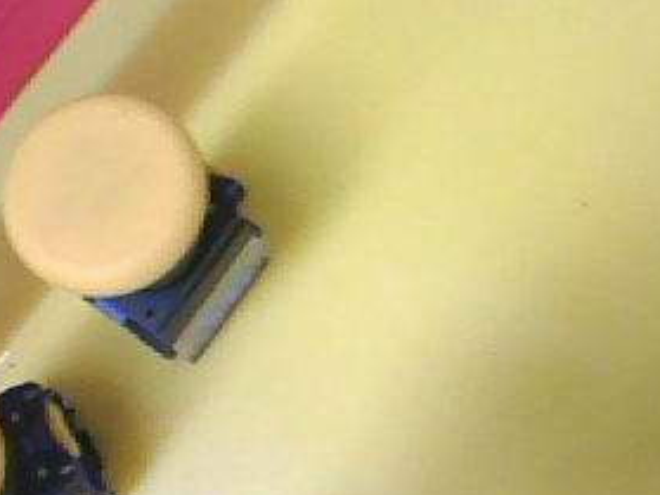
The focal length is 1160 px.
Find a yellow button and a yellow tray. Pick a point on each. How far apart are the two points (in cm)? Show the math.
Yellow button: at (105, 195), depth: about 21.5 cm
Yellow tray: at (646, 155), depth: about 28.1 cm
Gap in the image plane: about 12.1 cm
Depth gap = 28.1 - 21.5 = 6.6 cm
Straight-line distance = sqrt(gap in the image plane^2 + depth gap^2) = sqrt(12.1^2 + 6.6^2) = 13.8 cm
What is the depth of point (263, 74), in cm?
29.6
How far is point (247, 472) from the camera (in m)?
0.282
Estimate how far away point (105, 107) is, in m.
0.217
